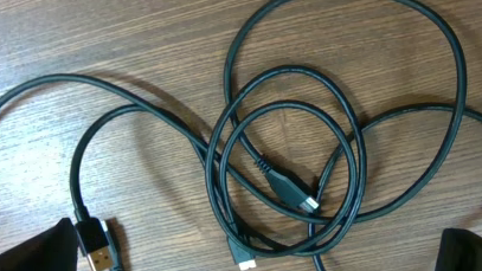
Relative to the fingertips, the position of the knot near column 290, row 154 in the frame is higher.
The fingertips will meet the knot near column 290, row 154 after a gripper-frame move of 2 cm to the right, 8 cm down and 16 cm forward.
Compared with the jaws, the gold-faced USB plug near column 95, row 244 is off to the left.
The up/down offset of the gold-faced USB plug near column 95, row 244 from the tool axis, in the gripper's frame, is 13 cm down.
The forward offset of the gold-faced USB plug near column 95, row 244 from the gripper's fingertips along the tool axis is 13 cm.
